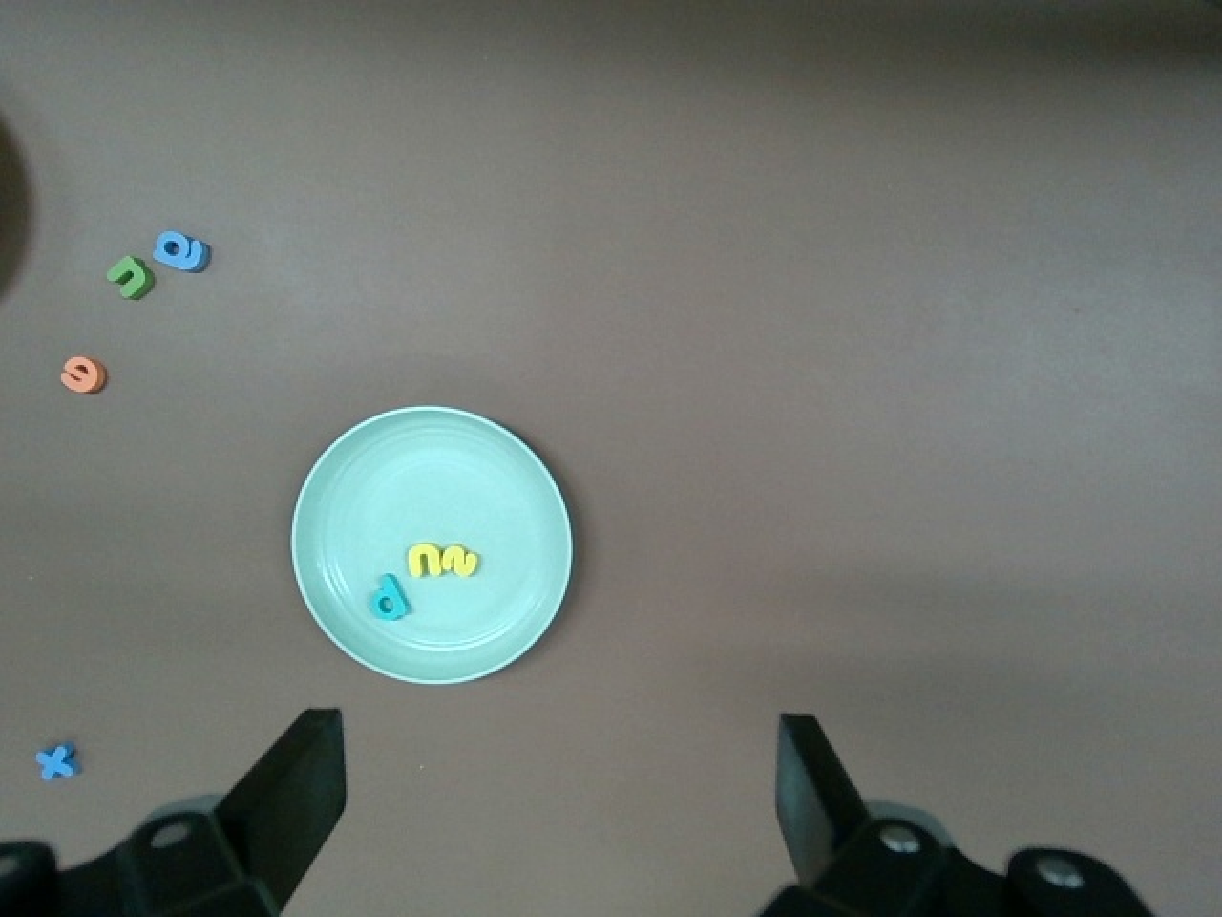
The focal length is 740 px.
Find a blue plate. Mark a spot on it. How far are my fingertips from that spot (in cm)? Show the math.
Where the fingertips would meet: at (567, 730), depth ≈ 16.4 cm
Blue plate: at (434, 476), depth ≈ 53.4 cm
Ahead = object depth - fingertip depth = 53.4 - 16.4 = 37.0 cm
Right of the fingertips ≈ -12.0 cm
Down from the fingertips ≈ -4.9 cm
Total distance = √(ahead² + right² + down²) = √(37.0² + (-12.0)² + (-4.9)²) = 39.2 cm
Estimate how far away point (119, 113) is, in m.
0.521
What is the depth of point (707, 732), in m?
0.551
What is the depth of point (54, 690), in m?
0.562
